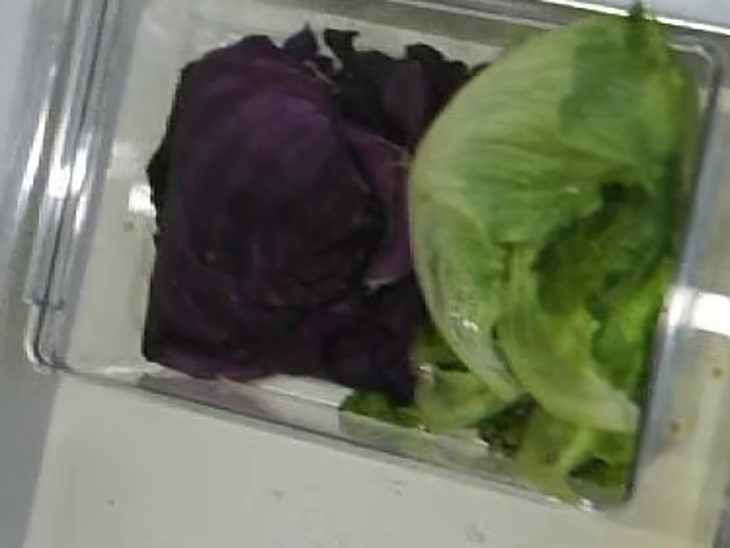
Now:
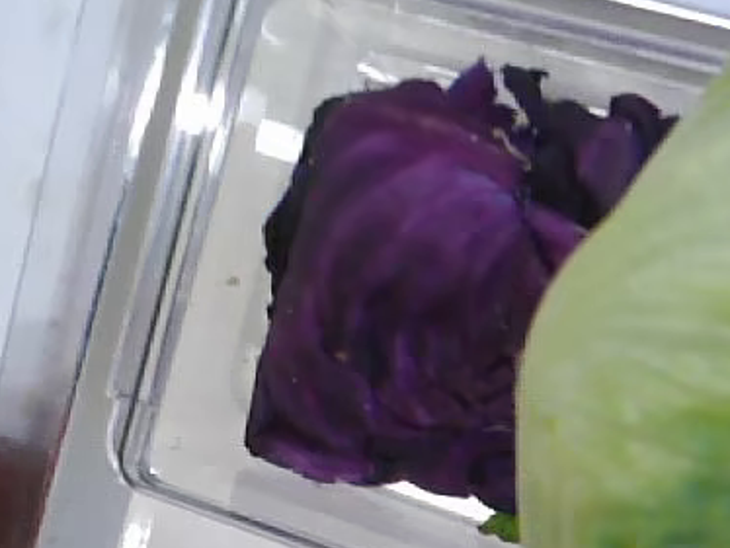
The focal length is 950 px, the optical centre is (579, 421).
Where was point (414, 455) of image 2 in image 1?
[274, 337]
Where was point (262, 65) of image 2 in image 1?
[145, 49]
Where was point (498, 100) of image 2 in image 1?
[320, 53]
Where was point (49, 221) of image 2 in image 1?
out of view
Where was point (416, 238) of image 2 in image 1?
[259, 154]
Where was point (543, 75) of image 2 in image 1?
[355, 34]
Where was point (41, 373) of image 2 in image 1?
out of view
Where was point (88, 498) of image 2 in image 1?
[14, 418]
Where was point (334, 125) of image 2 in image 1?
[194, 77]
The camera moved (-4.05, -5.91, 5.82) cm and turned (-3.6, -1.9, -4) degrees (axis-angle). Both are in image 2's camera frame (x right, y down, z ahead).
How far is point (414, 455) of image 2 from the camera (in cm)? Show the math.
Match in image 1: (274, 337)
Lens distortion: small
With the camera's turn undone = (274, 337) rotated by (3.6, 1.9, 4) degrees = (315, 258)
Parallax in y = 258 - 455 = -197 px
Pixels from centre = 258 - 421 = -163 px
Depth = (focal length * move down - pixels from centre * move ahead) / parallax = (950 * (-5.91) - (-163) * 5.82) / (-197) = (-5614.5 - (-948.66)) / (-197) = -4665.84 / (-197) = 23.7 cm
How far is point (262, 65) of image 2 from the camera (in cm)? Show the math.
Match in image 1: (145, 49)
Lens distortion: small
With the camera's turn undone = (145, 49) rotated by (3.6, 1.9, 4) degrees = (200, -45)
Parallax in y = -45 - 65 = -110 px
Pixels from centre = -45 - 421 = -466 px
Depth = (focal length * move down - pixels from centre * move ahead) / parallax = (950 * (-5.91) - (-466) * 5.82) / (-110) = (-5614.5 - (-2712.12)) / (-110) = -2902.38 / (-110) = 26.4 cm
